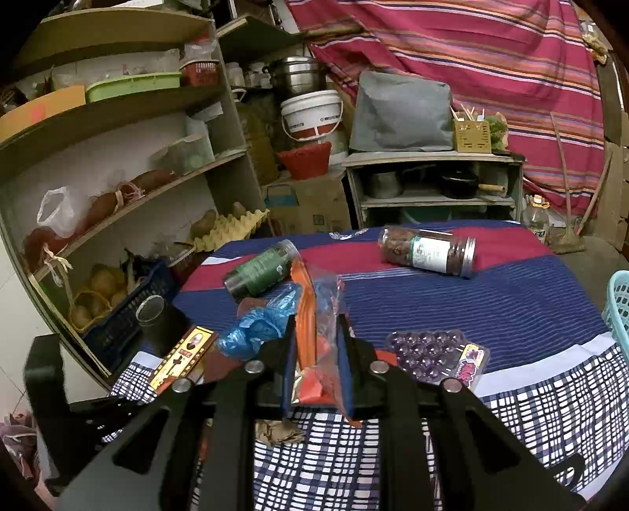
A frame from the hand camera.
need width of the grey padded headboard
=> Not in view.
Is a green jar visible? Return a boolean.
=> True
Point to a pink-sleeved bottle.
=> Not in the image.
